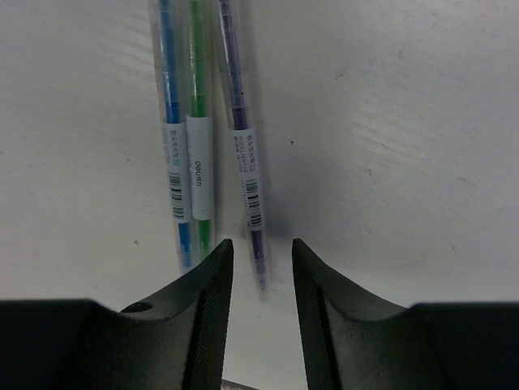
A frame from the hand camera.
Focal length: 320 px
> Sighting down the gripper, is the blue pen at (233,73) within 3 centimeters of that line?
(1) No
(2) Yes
(1)
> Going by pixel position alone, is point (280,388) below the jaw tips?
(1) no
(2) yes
(2)
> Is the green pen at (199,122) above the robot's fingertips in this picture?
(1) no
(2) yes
(2)
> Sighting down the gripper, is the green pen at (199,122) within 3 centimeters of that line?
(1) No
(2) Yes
(1)
